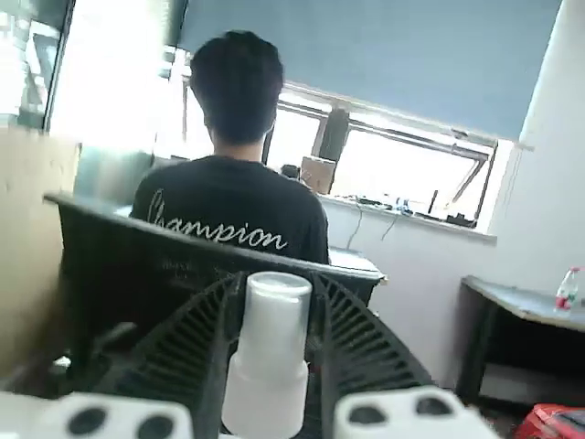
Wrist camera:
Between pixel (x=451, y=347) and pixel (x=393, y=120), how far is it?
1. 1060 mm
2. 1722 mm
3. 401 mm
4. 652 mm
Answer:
1
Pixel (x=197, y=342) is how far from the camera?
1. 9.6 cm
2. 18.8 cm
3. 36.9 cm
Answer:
1
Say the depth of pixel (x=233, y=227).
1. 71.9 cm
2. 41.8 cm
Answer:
1
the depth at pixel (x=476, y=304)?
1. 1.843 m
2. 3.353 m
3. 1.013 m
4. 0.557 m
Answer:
1
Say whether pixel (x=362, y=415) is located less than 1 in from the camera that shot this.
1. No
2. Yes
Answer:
1
